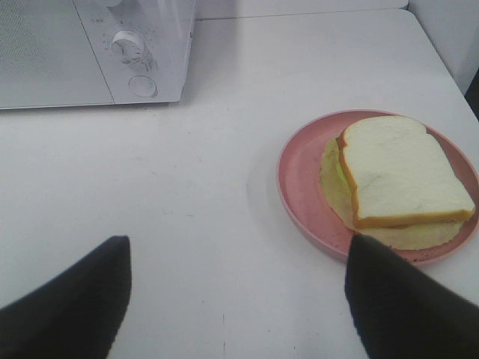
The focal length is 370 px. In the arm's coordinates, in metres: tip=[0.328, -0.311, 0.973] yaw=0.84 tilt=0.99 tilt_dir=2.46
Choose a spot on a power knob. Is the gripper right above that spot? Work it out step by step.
Power knob: at (129, 48)
Where the gripper would land: below the picture
Error right in the picture ≈ -0.134 m
Error up in the picture ≈ 0.322 m
Picture right, in the arm's axes = (cos(yaw), sin(yaw)) = (cos(0.84), sin(0.84)) = (0.667, 0.745)
Picture up, in the arm's axes = (-sin(yaw), cos(yaw)) = (-0.745, 0.667)
Move = error right × picture right + error up × picture up = -0.134 × (0.667, 0.745) + 0.322 × (-0.745, 0.667) = (-0.329, 0.115) m
New position = tip + move = (0.328, -0.311) + (-0.329, 0.115) = (-0.001, -0.196) m
Length of the move = √((-0.329)² + 0.115²) = 0.349 m
Lined up (within 0.02 m)? 0.349 ≥ 0.02, so no
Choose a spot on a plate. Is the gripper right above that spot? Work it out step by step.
Plate: at (301, 194)
Where the gripper would land: below the picture
Error right in the picture ≈ 0.059 m
Error up in the picture ≈ 0.174 m
Picture right, in the arm's axes = (cos(yaw), sin(yaw)) = (cos(0.84), sin(0.84)) = (0.667, 0.745)
Picture up, in the arm's axes = (-sin(yaw), cos(yaw)) = (-0.745, 0.667)
Move = error right × picture right + error up × picture up = 0.059 × (0.667, 0.745) + 0.174 × (-0.745, 0.667) = (-0.090, 0.160) m
New position = tip + move = (0.328, -0.311) + (-0.090, 0.160) = (0.238, -0.151) m
Length of the move = √((-0.090)² + 0.160²) = 0.184 m
Lined up (within 0.02 m)? 0.184 ≥ 0.02, so no
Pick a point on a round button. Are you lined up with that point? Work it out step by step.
Round button: at (142, 85)
Where the gripper would land: below the picture
Error right in the picture ≈ -0.138 m
Error up in the picture ≈ 0.333 m
Picture right, in the arm's axes = (cos(yaw), sin(yaw)) = (cos(0.84), sin(0.84)) = (0.667, 0.745)
Picture up, in the arm's axes = (-sin(yaw), cos(yaw)) = (-0.745, 0.667)
Move = error right × picture right + error up × picture up = -0.138 × (0.667, 0.745) + 0.333 × (-0.745, 0.667) = (-0.340, 0.119) m
New position = tip + move = (0.328, -0.311) + (-0.340, 0.119) = (-0.012, -0.192) m
Length of the move = √((-0.340)² + 0.119²) = 0.360 m
Lined up (within 0.02 m)? 0.360 ≥ 0.02, so no
